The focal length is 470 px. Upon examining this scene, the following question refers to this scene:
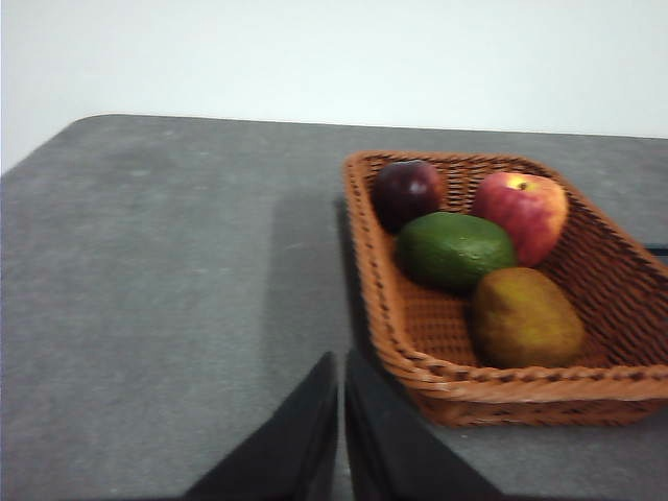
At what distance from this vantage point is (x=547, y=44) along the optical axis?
2.263 ft

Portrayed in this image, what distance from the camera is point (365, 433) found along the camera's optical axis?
86 millimetres

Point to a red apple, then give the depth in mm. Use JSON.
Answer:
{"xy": [523, 212], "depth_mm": 348}

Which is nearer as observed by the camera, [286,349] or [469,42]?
[286,349]

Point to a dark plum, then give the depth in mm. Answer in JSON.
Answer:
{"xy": [406, 191], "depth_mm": 393}

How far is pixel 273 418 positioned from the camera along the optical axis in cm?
8.8

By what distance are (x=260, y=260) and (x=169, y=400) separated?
0.491 feet

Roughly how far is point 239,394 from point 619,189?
1.726 feet

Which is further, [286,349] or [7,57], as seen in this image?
[7,57]

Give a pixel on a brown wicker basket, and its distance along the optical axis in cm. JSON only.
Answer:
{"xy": [371, 271], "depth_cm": 27.7}

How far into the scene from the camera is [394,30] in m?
0.657

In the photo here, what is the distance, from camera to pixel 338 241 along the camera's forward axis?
42.5 centimetres

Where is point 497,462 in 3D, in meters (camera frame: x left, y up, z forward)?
(-0.080, -0.109, 0.246)

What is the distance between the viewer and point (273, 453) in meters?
0.077

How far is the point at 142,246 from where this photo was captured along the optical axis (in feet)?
1.296

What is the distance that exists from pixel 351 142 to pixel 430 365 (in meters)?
0.490

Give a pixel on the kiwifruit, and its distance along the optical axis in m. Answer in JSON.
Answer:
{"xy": [525, 317], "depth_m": 0.270}

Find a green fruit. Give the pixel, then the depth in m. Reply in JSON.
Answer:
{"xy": [455, 247], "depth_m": 0.325}

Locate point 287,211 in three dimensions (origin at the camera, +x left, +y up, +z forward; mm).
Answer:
(54, 39, 468)

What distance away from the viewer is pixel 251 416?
10.18 inches

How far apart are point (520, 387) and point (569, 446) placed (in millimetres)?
71

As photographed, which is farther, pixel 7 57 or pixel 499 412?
pixel 7 57
